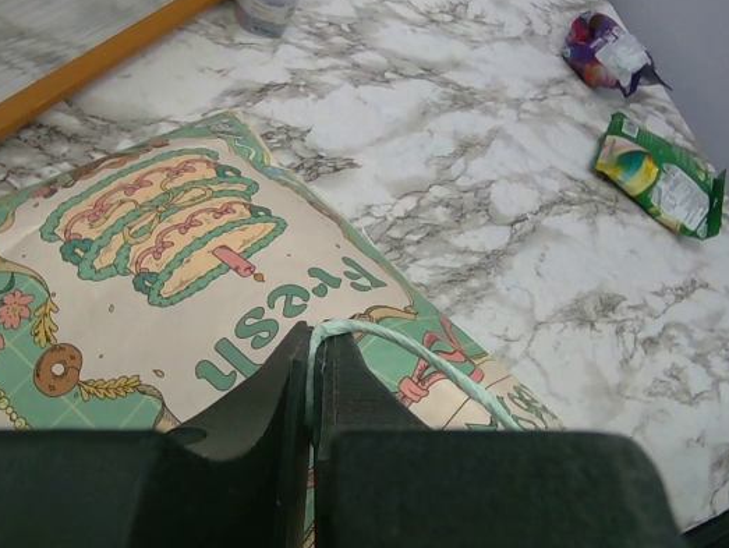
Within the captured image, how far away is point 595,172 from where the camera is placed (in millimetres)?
642

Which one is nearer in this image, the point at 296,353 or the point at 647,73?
the point at 296,353

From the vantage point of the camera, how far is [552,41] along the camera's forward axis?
0.74 meters

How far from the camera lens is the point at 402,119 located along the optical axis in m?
0.55

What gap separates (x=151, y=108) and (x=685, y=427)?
556 millimetres

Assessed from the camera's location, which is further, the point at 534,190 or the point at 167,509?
the point at 534,190

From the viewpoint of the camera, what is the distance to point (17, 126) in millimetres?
367

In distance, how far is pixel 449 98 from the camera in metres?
0.60

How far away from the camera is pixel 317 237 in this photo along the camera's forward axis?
0.24 m

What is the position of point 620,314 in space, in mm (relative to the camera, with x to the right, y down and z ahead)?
(255, 40, 552)

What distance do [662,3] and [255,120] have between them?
0.71m

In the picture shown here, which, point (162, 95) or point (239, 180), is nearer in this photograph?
point (239, 180)

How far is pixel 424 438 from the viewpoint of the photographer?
3.3cm

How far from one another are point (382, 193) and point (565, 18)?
1.608ft

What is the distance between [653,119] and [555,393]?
0.48m

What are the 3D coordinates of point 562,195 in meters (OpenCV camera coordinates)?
(0.214, -0.085, 0.597)

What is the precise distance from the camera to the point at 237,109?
0.47m
